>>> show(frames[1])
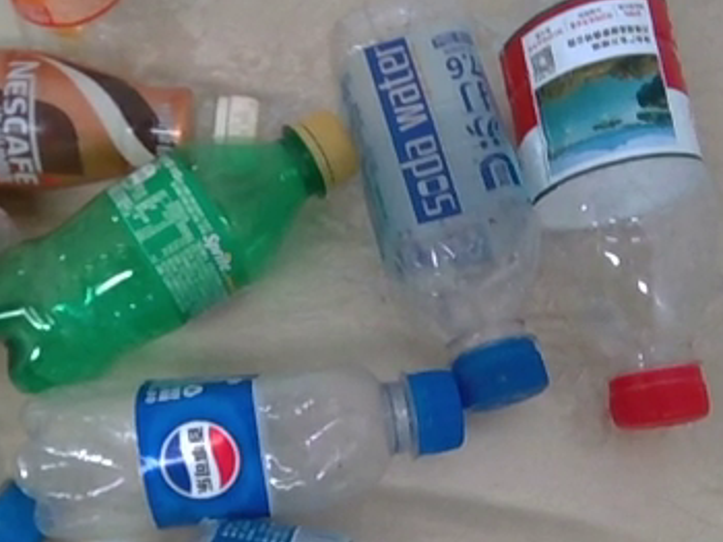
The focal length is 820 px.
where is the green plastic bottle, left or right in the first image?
left
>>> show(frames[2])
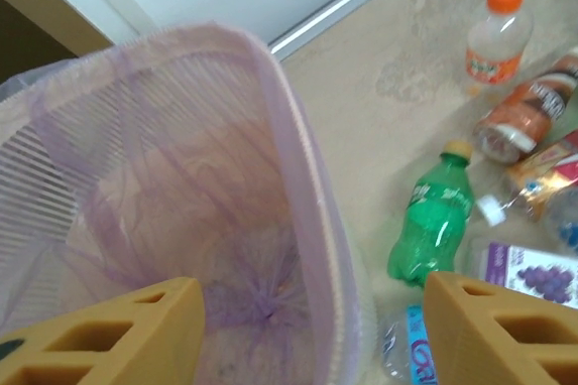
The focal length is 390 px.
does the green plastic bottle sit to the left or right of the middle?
right
